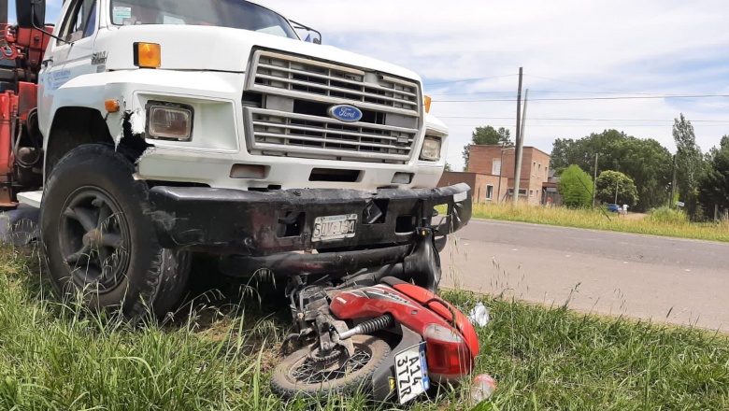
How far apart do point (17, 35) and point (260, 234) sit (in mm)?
4089

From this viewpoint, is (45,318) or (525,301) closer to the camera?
(45,318)

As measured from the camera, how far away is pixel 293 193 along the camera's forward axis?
3.11 meters

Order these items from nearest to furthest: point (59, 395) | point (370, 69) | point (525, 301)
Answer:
point (59, 395) → point (370, 69) → point (525, 301)

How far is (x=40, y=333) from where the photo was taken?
2.88 metres

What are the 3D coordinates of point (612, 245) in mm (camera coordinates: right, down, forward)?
(4560, 730, 10625)

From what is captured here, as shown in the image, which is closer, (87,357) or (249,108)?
(87,357)

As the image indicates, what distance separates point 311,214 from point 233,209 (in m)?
0.45

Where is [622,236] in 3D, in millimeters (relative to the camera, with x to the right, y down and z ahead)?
(5853, 709, 13094)

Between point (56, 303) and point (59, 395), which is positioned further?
point (56, 303)

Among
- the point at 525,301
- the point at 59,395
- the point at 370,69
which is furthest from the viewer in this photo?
the point at 525,301

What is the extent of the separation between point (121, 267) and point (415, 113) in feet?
6.86

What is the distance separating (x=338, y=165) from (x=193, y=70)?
99 cm

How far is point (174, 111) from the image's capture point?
2.98 meters

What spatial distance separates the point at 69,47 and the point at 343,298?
2.80 meters

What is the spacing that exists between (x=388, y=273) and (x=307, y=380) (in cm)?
127

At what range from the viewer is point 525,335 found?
359 centimetres

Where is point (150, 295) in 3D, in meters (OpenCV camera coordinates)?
(-1.15, 0.48, 3.11)

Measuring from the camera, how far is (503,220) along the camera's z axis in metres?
17.7

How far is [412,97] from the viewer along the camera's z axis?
3957mm

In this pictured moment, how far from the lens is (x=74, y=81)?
11.8 feet

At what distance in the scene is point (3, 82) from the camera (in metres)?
5.33

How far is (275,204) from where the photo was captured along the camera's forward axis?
300cm
